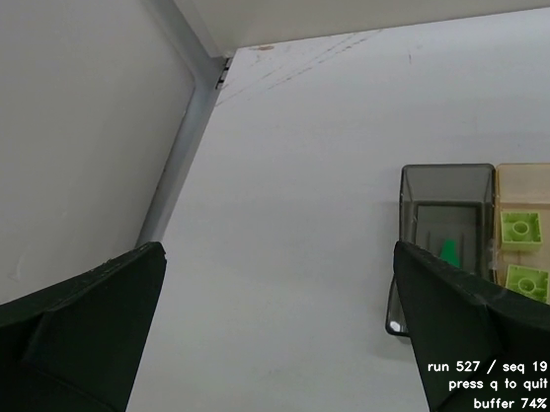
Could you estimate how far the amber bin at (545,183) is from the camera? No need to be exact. 33 cm
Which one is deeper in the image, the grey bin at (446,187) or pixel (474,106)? pixel (474,106)
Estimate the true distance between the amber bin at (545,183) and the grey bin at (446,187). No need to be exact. 8 cm
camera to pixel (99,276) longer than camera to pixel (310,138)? no
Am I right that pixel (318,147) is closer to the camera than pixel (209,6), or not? yes
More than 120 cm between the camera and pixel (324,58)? no
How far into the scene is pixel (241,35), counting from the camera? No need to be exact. 64 cm
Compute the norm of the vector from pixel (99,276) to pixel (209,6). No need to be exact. 61 cm
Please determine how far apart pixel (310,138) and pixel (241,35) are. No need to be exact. 26 cm
